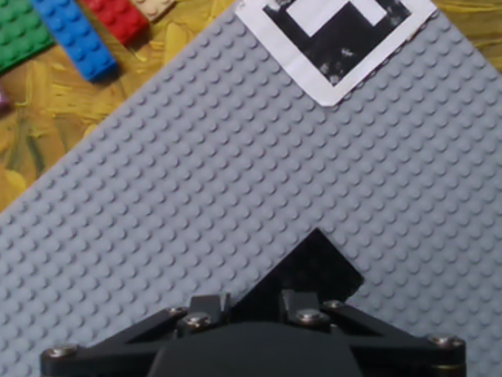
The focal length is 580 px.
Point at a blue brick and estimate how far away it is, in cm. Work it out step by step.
Pixel: (62, 17)
Endpoints: (57, 41), (87, 21)
Size in pixels = √((87 - 57)² + (41 - 21)²) = 36 px
Actual size ≈ 1.6 cm
Depth = focal length × actual size / size in pixels = 580 × 1.6 / 36 = 25.8 cm
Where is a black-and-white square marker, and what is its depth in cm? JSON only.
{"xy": [335, 8], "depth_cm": 27.8}
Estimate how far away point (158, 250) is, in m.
0.270
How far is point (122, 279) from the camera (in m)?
0.271
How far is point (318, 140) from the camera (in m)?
0.275
